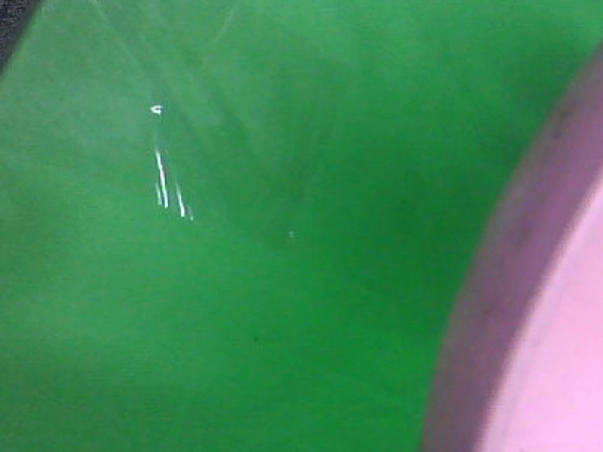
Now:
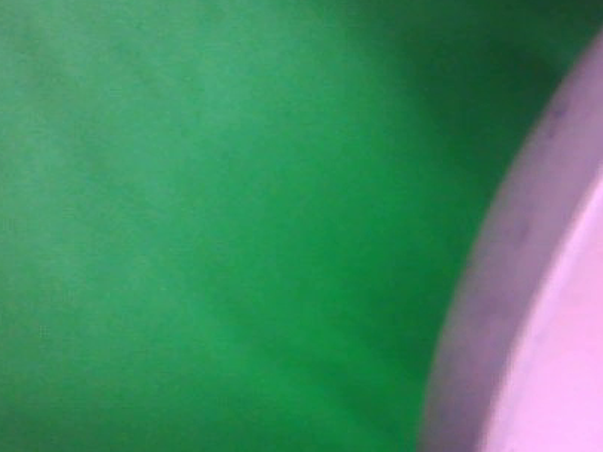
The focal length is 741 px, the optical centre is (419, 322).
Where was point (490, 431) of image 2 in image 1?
moved
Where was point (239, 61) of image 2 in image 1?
out of view
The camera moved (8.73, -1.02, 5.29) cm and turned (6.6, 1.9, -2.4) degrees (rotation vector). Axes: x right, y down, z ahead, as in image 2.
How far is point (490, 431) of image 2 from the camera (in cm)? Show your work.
Match in image 1: it moved, so can't triangulate
Depth by eye ≈ 8.5 cm
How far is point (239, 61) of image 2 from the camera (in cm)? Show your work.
Match in image 1: out of view, so can't triangulate
Depth by eye ≈ 19.7 cm
